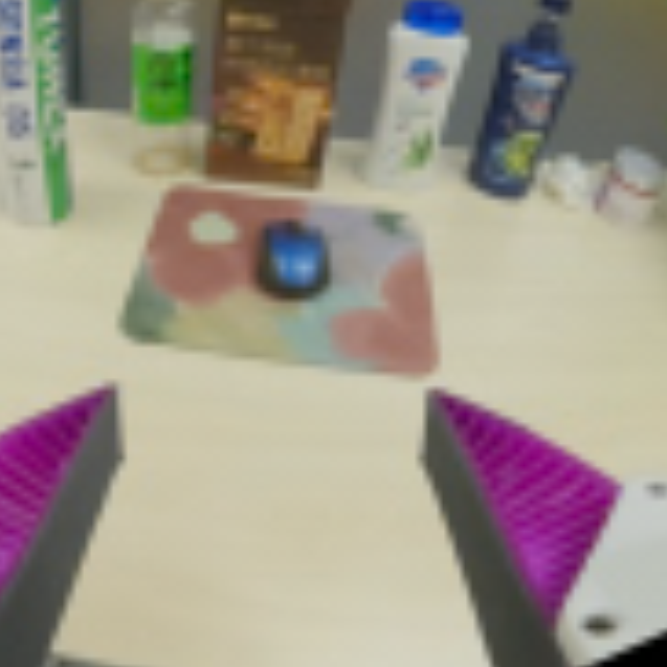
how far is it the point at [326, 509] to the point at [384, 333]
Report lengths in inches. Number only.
6.6
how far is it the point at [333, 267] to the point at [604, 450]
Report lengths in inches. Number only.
11.3
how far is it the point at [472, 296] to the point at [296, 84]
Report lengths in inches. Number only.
10.1
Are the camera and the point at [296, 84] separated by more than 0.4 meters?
yes
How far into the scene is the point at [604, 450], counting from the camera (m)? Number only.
0.483
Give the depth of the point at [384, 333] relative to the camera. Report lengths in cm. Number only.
53.2
